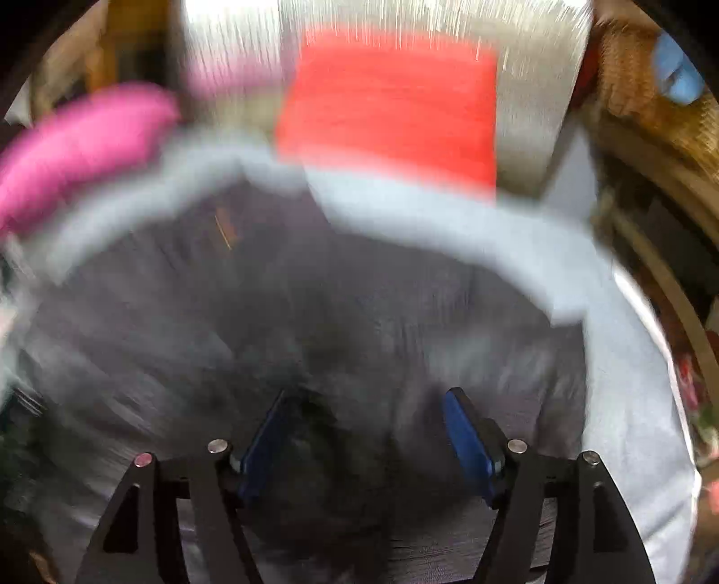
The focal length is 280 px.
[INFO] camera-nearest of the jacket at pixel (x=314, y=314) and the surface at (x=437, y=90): jacket at pixel (x=314, y=314)
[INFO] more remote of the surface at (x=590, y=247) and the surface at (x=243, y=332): surface at (x=590, y=247)
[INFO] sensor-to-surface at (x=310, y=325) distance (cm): 14.6
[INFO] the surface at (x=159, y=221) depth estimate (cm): 20.3
